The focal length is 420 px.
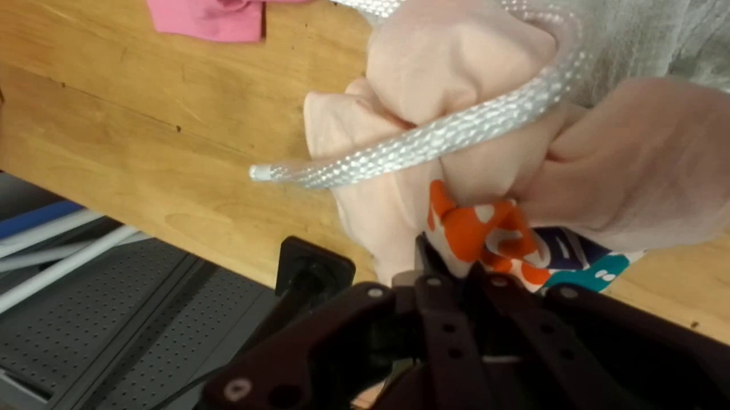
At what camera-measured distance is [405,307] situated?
118mm

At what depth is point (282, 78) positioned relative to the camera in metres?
0.33

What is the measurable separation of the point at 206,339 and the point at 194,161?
2.577 ft

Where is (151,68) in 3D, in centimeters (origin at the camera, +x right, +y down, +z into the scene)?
(-18.9, -12.3, 36.9)

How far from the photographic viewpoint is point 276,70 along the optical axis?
330mm

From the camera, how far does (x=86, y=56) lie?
388 millimetres

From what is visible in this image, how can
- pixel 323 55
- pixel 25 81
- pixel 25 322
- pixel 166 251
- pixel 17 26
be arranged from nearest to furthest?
pixel 323 55, pixel 17 26, pixel 25 81, pixel 25 322, pixel 166 251

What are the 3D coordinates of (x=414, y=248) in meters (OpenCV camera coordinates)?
(0.019, 0.016, 0.164)

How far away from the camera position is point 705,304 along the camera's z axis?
0.995 feet

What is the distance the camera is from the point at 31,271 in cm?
106.3

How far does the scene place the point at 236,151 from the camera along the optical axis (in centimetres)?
38.3

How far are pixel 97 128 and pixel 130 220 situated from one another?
0.11 m

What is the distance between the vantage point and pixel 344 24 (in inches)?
11.62

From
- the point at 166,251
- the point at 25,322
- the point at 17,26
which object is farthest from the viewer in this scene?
the point at 166,251

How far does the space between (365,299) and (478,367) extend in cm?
4.1

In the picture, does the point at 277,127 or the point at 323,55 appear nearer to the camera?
the point at 323,55

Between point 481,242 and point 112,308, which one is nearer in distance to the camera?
point 481,242

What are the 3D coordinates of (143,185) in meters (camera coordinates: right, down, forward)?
(-0.239, -0.024, 0.448)

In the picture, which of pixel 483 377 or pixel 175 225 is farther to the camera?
pixel 175 225

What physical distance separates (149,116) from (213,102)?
80 mm

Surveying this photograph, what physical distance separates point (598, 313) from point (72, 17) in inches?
18.05

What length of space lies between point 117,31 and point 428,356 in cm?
40.1

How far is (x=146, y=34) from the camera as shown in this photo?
1.161ft
